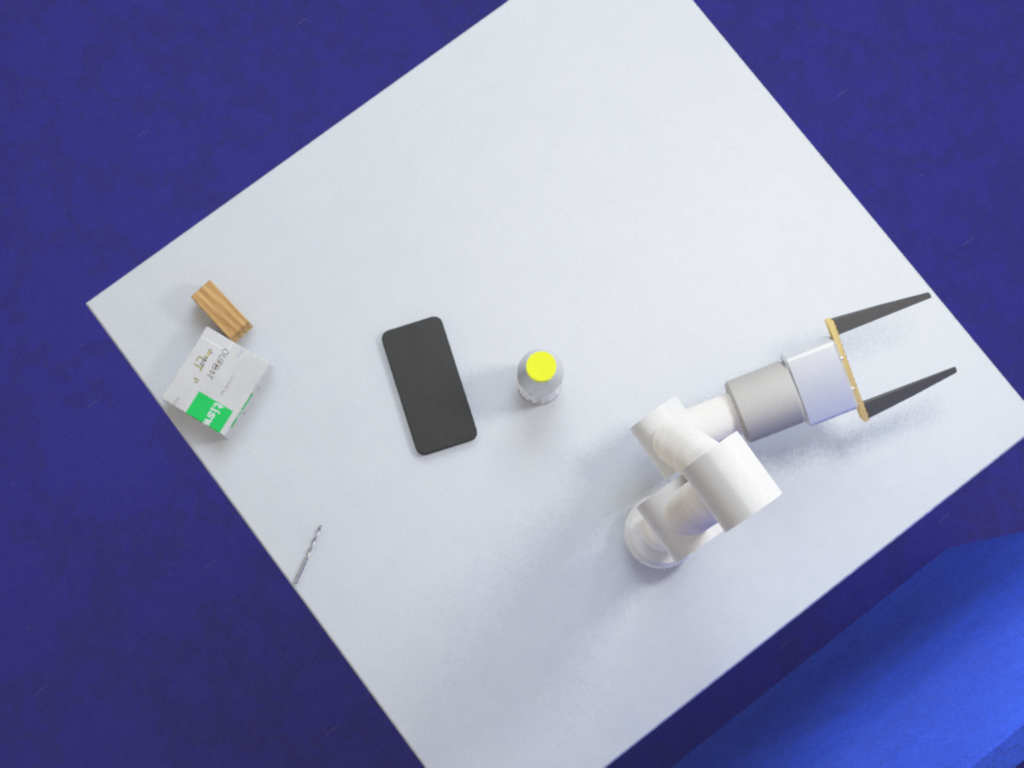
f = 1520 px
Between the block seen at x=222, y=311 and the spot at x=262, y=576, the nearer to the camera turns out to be the block seen at x=222, y=311.
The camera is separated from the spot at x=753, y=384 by 1.51 m.
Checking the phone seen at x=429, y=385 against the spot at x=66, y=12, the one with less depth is the phone seen at x=429, y=385.
